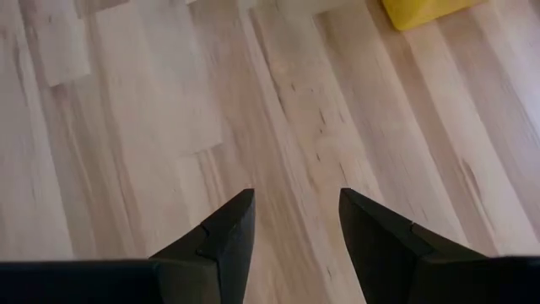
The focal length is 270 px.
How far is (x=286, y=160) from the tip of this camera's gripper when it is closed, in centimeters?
8.9

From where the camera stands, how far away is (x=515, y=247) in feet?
0.600

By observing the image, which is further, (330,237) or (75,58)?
(75,58)

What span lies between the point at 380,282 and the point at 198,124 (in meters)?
0.165

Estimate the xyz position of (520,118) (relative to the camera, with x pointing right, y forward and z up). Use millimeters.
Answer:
(175, 195, 25)

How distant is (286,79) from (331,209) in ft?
0.328

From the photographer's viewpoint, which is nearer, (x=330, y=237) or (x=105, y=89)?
(x=330, y=237)

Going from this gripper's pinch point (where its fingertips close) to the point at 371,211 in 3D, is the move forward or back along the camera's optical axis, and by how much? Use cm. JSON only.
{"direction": "back", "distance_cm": 2.7}

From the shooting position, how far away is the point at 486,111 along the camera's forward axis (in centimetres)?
19.6

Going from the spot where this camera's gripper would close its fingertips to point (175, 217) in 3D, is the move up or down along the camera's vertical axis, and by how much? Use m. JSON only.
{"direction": "down", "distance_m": 0.027}

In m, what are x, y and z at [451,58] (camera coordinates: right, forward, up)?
(0.131, 0.203, 0.070)

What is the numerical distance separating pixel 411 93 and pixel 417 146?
4.0 centimetres

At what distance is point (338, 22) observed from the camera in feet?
0.690

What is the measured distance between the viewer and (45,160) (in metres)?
0.203

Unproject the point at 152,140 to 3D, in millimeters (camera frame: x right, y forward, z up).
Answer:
(-92, 203, 9)

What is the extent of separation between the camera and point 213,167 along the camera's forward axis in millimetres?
198

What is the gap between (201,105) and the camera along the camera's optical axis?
0.674 ft

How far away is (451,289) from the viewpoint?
4.9cm

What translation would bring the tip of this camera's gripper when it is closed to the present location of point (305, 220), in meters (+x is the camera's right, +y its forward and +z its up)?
(0.009, 0.082, -0.029)

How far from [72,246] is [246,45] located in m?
0.195

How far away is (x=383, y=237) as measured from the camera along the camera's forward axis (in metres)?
0.071

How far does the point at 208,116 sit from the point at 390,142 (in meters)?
0.134

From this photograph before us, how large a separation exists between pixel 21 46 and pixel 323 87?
0.796ft

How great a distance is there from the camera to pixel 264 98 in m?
0.204
